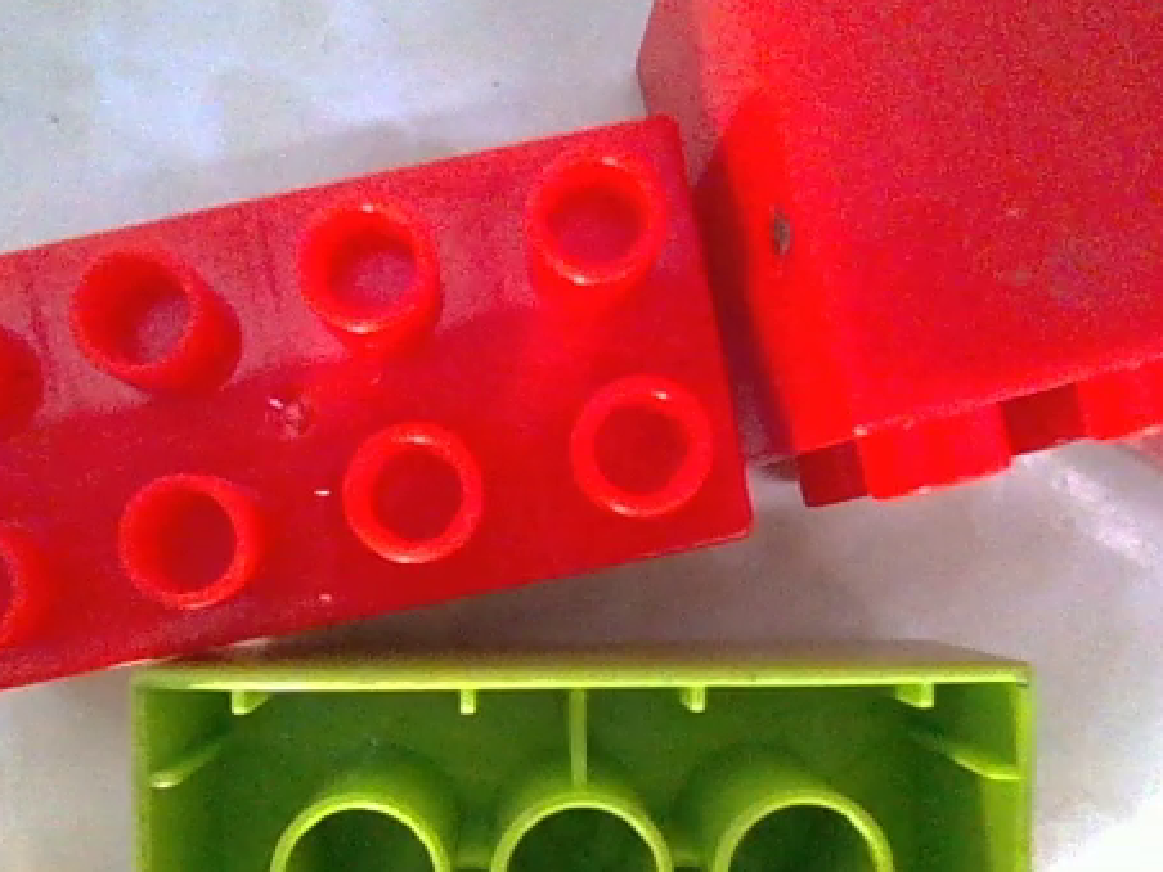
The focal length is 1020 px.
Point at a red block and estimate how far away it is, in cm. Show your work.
Location: (307, 410)
Edge pixels: (251, 201), (339, 619)
Size in the image = √((339 - 251)² + (619 - 201)²) = 427 px
Physical size ≈ 3.0 cm
Depth = focal length × physical size / size in the image = 1020 × 3.0 / 427 = 7.2 cm
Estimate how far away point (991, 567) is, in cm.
9.3
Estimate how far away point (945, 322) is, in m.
0.06
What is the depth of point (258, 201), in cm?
7.1
